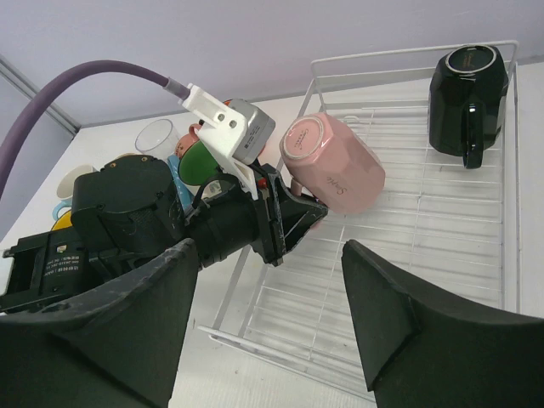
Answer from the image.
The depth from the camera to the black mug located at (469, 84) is 342 millimeters.
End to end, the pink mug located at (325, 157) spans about 123 millimeters.
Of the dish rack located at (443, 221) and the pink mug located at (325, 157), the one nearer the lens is the pink mug.
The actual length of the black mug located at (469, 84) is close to 125 millimeters.
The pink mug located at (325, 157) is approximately 73 millimeters in width.
